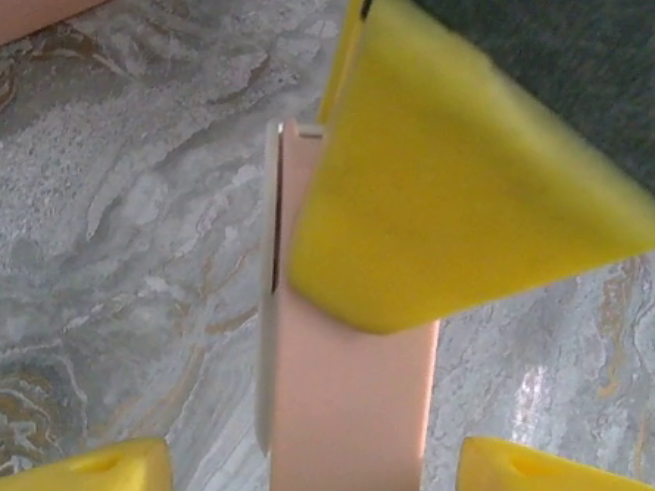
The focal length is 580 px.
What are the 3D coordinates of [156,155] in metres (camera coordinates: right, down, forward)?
(-0.073, -0.039, 0.244)

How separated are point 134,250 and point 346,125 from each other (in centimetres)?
18.7

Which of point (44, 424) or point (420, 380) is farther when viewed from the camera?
point (44, 424)

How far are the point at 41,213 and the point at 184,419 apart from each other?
0.100 metres

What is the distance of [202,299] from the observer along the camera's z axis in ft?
0.733

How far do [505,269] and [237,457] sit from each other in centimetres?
16.7

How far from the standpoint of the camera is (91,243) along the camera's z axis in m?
0.224

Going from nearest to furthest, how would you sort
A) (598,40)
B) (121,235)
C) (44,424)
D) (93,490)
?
(598,40) < (93,490) < (44,424) < (121,235)

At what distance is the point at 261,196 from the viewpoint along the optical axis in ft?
0.804

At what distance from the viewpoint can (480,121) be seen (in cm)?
5.0

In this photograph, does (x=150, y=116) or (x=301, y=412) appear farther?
(x=150, y=116)

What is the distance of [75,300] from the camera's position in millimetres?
214

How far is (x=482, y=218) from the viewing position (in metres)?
0.058

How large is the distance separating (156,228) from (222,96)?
2.80 inches

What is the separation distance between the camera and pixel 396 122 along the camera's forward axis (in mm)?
54

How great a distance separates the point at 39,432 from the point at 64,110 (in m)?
0.134

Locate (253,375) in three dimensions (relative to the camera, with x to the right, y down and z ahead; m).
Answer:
(-0.028, 0.049, 0.216)

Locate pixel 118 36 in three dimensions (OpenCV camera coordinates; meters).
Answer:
(-0.097, -0.097, 0.264)

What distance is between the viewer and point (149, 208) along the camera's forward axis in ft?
0.768

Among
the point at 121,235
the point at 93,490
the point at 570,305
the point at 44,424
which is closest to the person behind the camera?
the point at 93,490

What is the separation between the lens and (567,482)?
73mm

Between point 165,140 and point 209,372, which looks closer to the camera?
point 209,372
